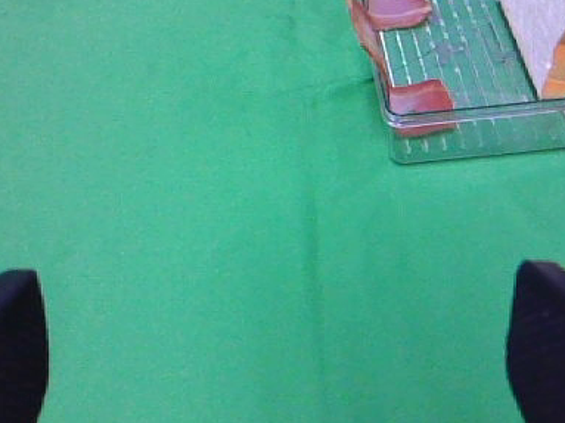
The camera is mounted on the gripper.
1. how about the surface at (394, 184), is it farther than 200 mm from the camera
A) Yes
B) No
A) Yes
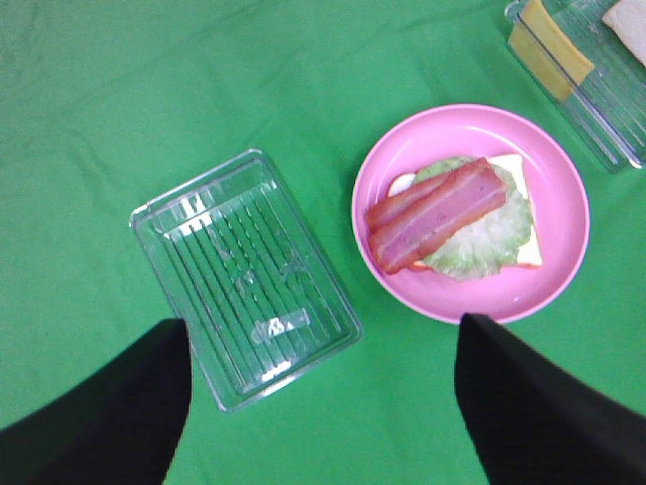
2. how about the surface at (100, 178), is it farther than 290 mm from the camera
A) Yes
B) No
A) Yes
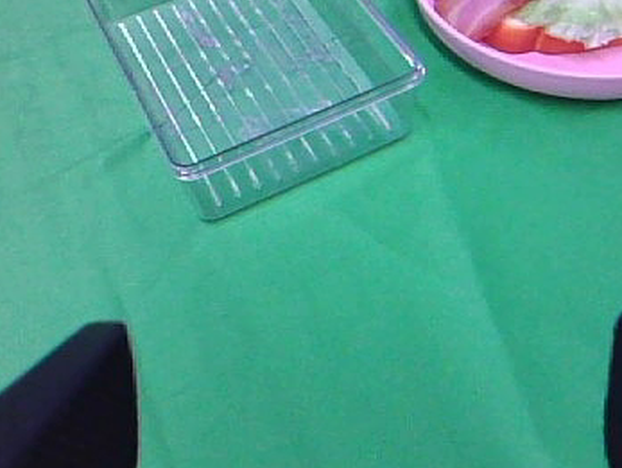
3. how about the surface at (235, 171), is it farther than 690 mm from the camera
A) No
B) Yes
A) No
